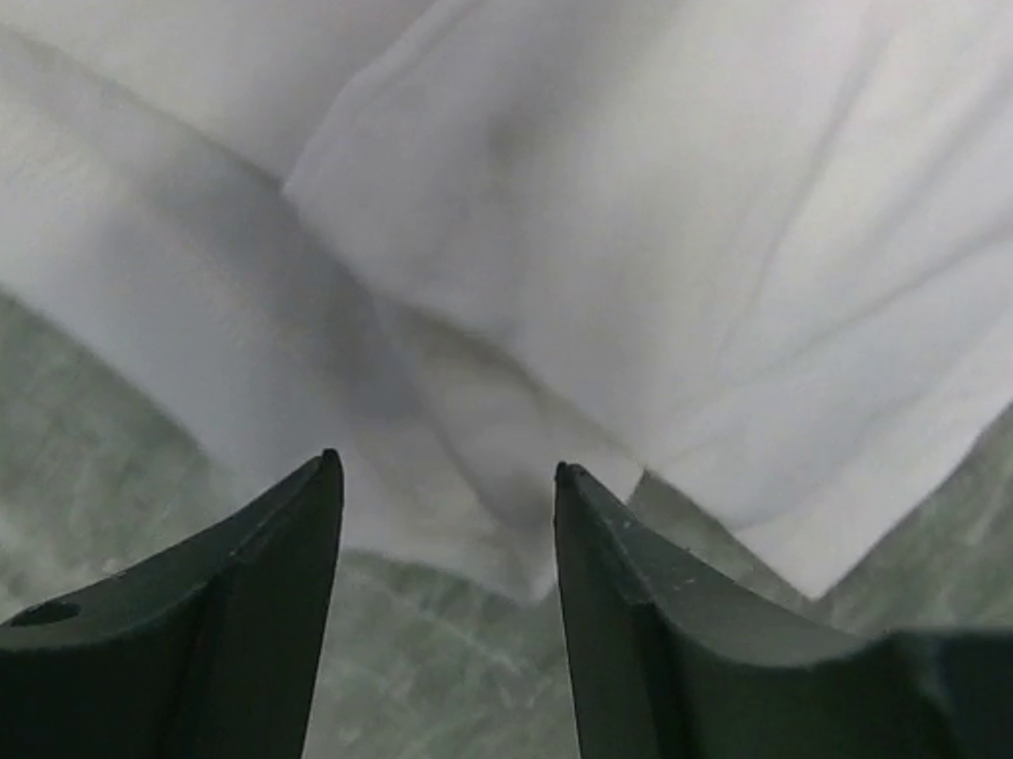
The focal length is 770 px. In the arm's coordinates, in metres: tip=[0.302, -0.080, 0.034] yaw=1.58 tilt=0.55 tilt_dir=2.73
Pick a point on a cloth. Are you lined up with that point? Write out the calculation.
Cloth: at (709, 199)
Going straight down, the gripper lands at: (426, 427)
Error right in the picture ≈ 0.058 m
Error up in the picture ≈ 0.048 m
Picture right, in the arm's axes = (cos(yaw), sin(yaw)) = (cos(1.58), sin(1.58)) = (-0.009, 1.000)
Picture up, in the arm's axes = (-sin(yaw), cos(yaw)) = (-1.000, -0.009)
Move = error right · picture right + error up · picture up = 0.058 · (-0.009, 1.000) + 0.048 · (-1.000, -0.009) = (-0.049, 0.058) m
Target = tip + move = (0.302, -0.080) + (-0.049, 0.058) = (0.253, -0.022) m
Length of the move = √((-0.049)² + 0.058²) = 0.076 m
Lined up (within 0.02 m)? 0.076 ≥ 0.02, so no
